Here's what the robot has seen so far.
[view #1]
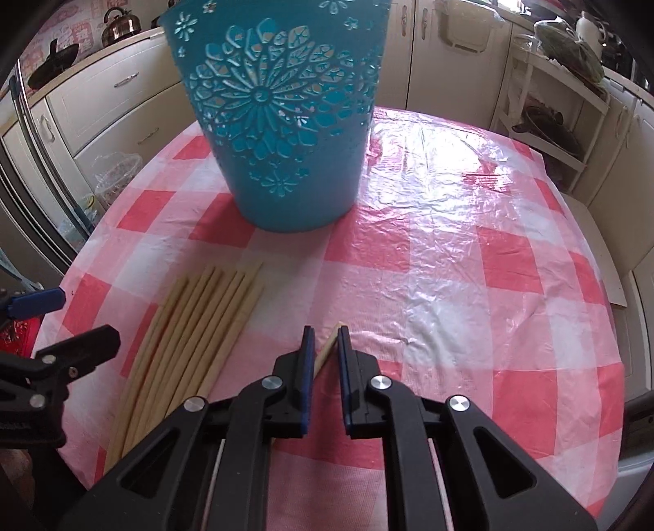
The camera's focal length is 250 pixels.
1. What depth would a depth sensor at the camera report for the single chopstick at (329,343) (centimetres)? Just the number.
12.7
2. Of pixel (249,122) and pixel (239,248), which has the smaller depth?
pixel (249,122)
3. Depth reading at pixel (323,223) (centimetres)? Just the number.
17.0
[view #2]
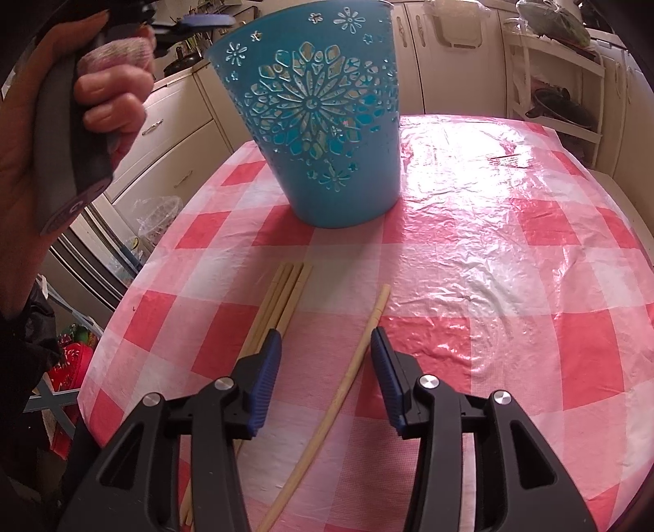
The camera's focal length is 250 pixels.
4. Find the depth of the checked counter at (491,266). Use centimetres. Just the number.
13.4
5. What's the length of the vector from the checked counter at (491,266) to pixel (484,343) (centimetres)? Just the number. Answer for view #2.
5.3
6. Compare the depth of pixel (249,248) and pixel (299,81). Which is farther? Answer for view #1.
pixel (249,248)
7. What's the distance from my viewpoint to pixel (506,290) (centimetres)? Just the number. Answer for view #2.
12.0
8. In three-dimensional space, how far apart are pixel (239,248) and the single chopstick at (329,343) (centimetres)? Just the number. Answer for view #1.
9.1
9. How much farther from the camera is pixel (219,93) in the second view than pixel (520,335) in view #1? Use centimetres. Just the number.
89.2
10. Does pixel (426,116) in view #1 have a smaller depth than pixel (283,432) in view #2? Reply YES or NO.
NO
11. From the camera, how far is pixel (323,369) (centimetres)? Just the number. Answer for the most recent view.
12.4
